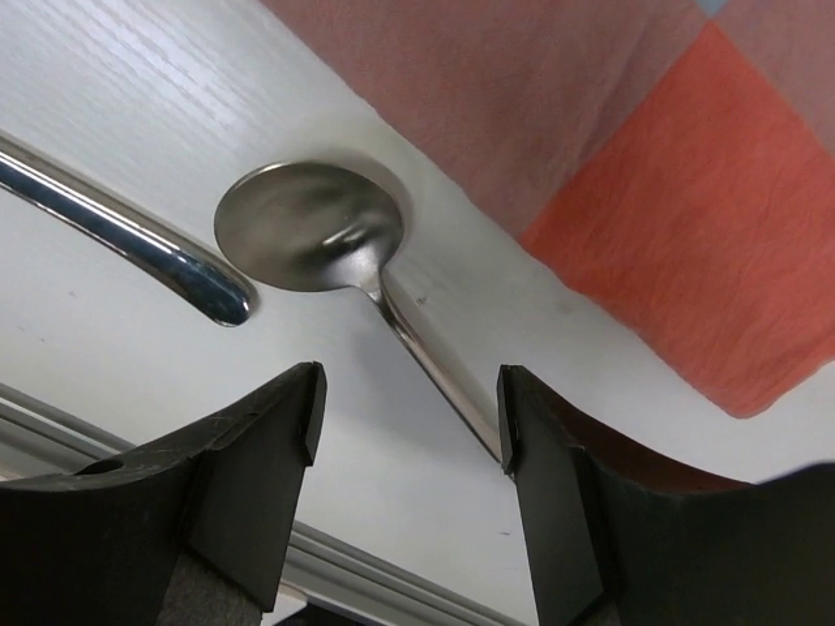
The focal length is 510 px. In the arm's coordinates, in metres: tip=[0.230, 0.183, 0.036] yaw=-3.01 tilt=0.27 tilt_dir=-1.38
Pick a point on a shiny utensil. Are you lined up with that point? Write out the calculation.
Shiny utensil: at (184, 266)
Going straight down, the gripper lands at: (413, 324)
Offset right in the image ~ -0.071 m
Offset up in the image ~ 0.021 m
Image right, in the arm's axes = (cos(yaw), sin(yaw)) = (cos(-3.01), sin(-3.01)) = (-0.991, -0.131)
Image up, in the arm's axes = (-sin(yaw), cos(yaw)) = (0.131, -0.991)
Move = offset right * image right + offset up * image up = -0.071 * (-0.991, -0.131) + 0.021 * (0.131, -0.991) = (0.073, -0.012) m
Target = tip + move = (0.230, 0.183) + (0.073, -0.012) = (0.303, 0.171) m
Distance to move = sqrt(0.073**2 + (-0.012)**2) = 0.074 m
Lined up (within 0.02 m)? 0.074 >= 0.02, so no
